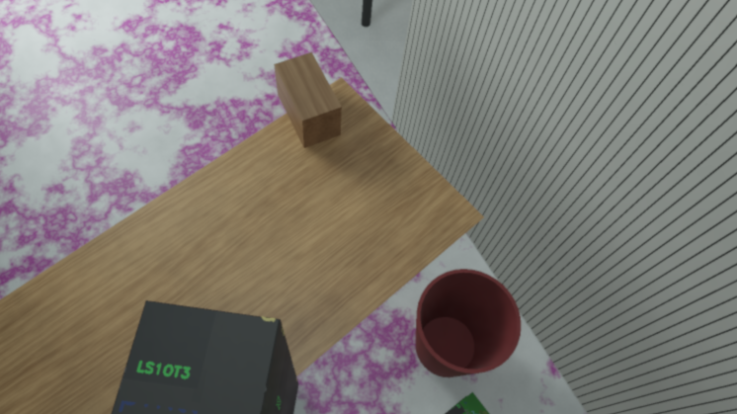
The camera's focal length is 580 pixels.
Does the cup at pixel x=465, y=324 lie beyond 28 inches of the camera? No.
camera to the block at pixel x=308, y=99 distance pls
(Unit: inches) 21.8
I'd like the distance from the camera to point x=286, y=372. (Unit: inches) 14.6
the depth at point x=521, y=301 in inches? 50.0
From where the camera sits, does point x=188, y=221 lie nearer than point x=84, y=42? Yes.
